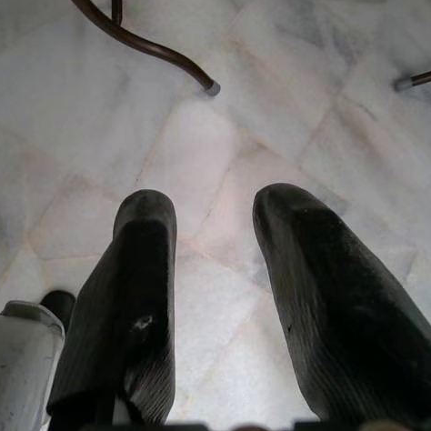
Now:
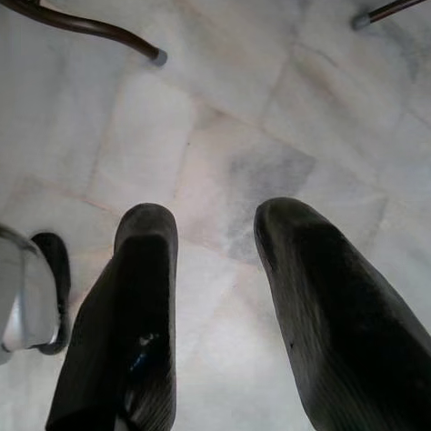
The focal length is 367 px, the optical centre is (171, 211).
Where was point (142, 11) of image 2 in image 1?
[203, 47]
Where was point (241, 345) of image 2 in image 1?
[254, 375]
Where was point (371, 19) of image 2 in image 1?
[413, 83]
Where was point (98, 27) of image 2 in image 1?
[165, 52]
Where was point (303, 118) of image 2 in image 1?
[340, 163]
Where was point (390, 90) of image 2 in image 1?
[427, 150]
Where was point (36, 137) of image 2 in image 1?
[91, 142]
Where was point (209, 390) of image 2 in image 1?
[217, 416]
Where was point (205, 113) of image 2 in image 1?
[248, 144]
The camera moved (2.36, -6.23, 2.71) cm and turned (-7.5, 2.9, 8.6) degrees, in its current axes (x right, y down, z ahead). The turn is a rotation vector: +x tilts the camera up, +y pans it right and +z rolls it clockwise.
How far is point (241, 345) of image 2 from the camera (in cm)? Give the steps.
Same point in image 1: (254, 375)
Lens distortion: small
With the camera's turn undone = (254, 375) rotated by (7.5, -2.9, -8.6) degrees = (250, 307)
Shift in y = 307 - 345 = -38 px
Pixels from centre = 307 - 211 = 96 px
Depth = (focal length * move down - pixels from centre * move ahead) / shift = (367 * (-6.23) - 96 * 2.71) / (-38) = (-2286.41 - 260.16) / (-38) = -2546.57 / (-38) = 67.0 cm
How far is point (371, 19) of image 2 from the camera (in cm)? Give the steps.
Same point in image 1: (413, 83)
Lens distortion: small
With the camera's turn undone = (413, 83) rotated by (7.5, -2.9, -8.6) degrees = (375, -4)
Shift in y = -4 - 19 = -23 px
Pixels from centre = -4 - 211 = -215 px
Depth = (focal length * move down - pixels from centre * move ahead) / shift = (367 * (-6.23) - (-215) * 2.71) / (-23) = (-2286.41 - (-582.65)) / (-23) = -1703.76 / (-23) = 74.1 cm
